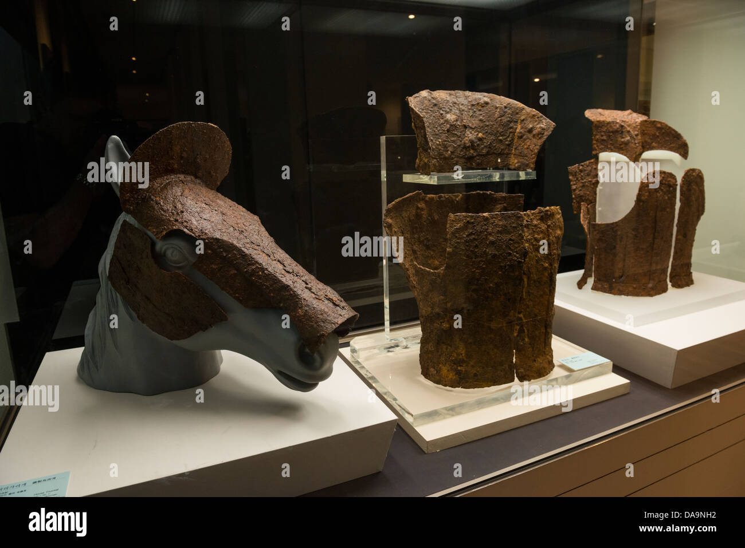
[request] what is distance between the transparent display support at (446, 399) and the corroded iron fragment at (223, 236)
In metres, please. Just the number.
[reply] 0.652
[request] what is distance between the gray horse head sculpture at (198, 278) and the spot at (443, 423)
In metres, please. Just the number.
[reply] 0.636
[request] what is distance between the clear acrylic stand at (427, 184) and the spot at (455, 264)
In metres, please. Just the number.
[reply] 0.310
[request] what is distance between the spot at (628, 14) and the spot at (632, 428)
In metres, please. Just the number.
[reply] 1.539
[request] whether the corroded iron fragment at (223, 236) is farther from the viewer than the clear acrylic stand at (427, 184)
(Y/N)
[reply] N
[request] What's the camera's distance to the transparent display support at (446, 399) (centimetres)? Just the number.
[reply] 157.4
